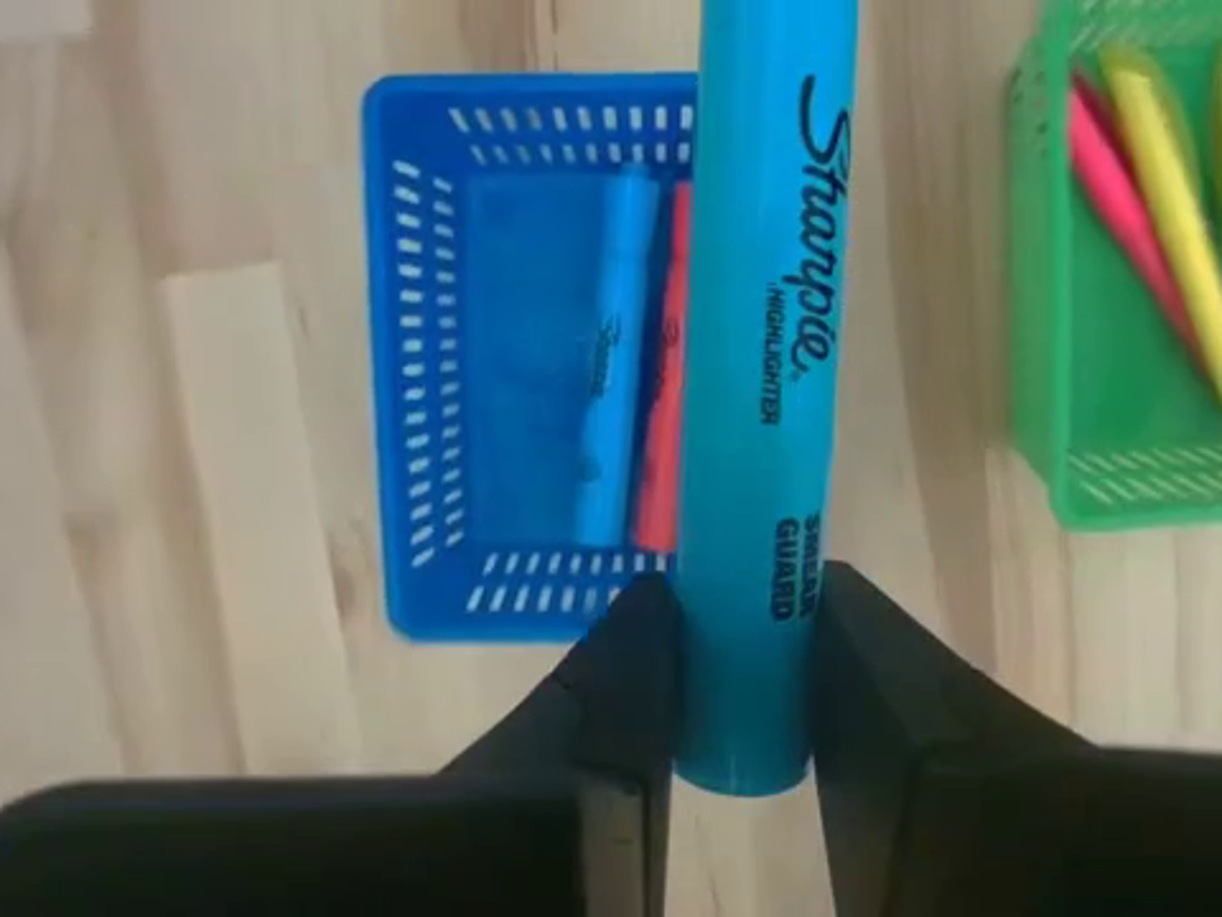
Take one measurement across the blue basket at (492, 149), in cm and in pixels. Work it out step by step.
Real size ~ 15.3 cm
Opposite edges: (529, 75), (529, 640)
Apparent size = 640 - 75 = 565 px
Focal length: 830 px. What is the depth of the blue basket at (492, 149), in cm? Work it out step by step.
Depth = focal length * real size / apparent size = 830 * 15.3 / 565 = 22.5 cm
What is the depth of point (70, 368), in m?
0.284
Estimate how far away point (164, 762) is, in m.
0.307
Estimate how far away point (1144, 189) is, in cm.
25.5
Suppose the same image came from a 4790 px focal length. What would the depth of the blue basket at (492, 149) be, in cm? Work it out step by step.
Depth = focal length * real size / apparent size = 4790 * 15.3 / 565 = 129.7 cm
